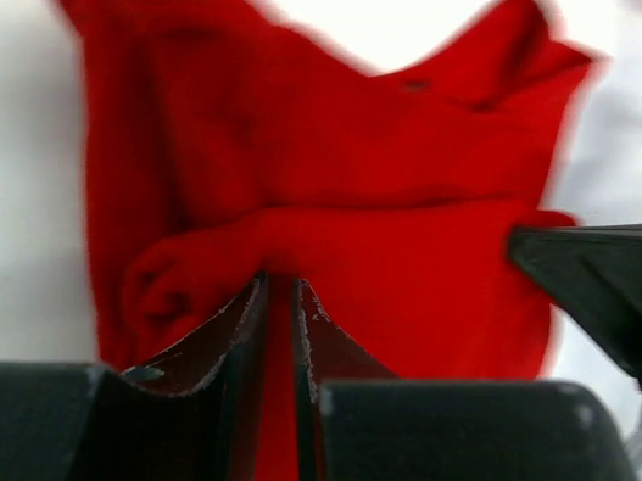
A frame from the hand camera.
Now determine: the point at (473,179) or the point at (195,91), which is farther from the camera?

point at (473,179)

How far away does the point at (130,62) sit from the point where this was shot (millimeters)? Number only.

122

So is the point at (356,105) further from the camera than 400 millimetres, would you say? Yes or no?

no

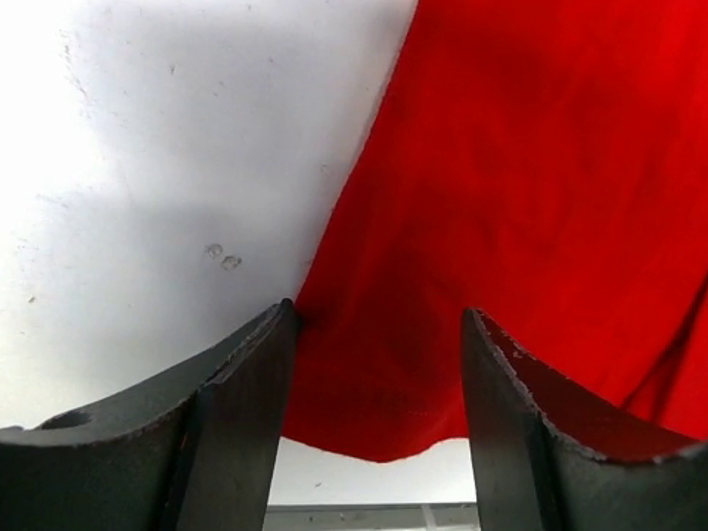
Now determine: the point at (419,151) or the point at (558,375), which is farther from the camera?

point at (419,151)

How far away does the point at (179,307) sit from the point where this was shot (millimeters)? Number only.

143

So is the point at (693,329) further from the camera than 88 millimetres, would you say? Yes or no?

yes

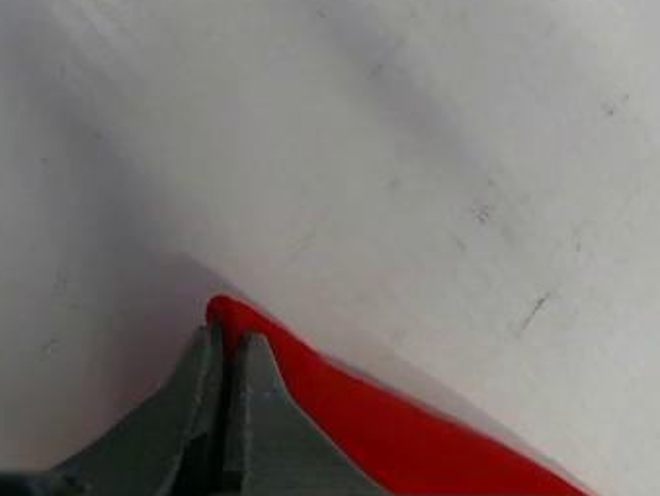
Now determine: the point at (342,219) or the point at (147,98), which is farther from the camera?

point at (342,219)

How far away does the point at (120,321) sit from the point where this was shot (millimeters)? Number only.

169

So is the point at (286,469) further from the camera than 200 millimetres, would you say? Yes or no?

no

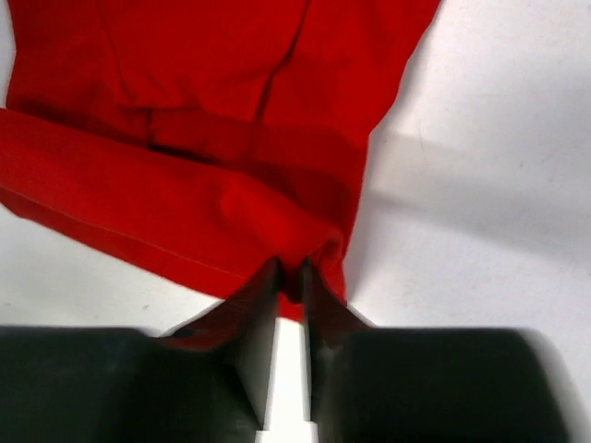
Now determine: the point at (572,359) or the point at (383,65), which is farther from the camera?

point at (572,359)

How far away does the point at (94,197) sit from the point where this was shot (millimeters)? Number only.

172

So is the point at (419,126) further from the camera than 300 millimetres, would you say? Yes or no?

no

